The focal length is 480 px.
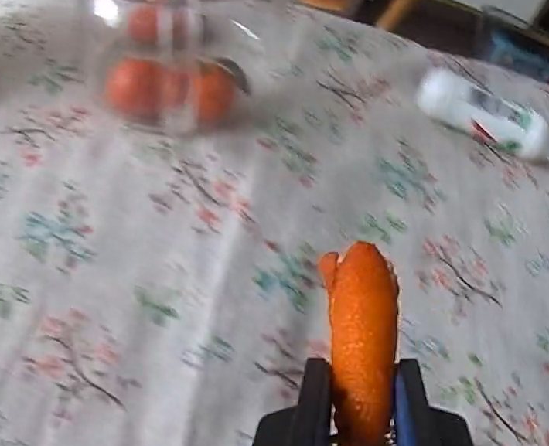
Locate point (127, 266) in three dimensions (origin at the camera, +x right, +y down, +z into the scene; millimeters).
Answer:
(-75, 21, 234)

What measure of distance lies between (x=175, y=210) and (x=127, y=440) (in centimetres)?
12.1

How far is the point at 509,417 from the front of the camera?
0.219m

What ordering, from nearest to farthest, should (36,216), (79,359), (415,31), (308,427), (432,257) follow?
(308,427) → (79,359) → (36,216) → (432,257) → (415,31)

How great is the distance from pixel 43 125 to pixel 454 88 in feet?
0.894

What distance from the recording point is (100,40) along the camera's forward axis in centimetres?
23.6

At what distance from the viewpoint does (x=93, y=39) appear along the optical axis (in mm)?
239

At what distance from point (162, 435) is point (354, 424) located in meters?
0.122

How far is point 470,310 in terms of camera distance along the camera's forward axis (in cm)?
25.2

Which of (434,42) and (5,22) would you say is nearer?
(5,22)

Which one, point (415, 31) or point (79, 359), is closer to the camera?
point (79, 359)

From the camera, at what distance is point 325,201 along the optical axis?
0.274m

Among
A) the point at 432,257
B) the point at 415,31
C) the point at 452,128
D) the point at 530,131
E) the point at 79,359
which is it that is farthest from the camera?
the point at 415,31

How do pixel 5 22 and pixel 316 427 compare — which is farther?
pixel 5 22

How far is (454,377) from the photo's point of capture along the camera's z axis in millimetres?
229

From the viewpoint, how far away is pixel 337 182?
11.14 inches

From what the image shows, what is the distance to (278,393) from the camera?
0.212m

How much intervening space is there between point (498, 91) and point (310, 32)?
16.8cm

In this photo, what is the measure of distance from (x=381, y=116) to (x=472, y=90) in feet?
0.221

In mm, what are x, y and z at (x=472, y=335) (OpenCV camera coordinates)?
(109, 63, 243)

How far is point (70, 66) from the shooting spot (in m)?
0.306

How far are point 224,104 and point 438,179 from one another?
0.478 ft

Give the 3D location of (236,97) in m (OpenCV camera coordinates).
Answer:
(-0.025, -0.079, 0.293)
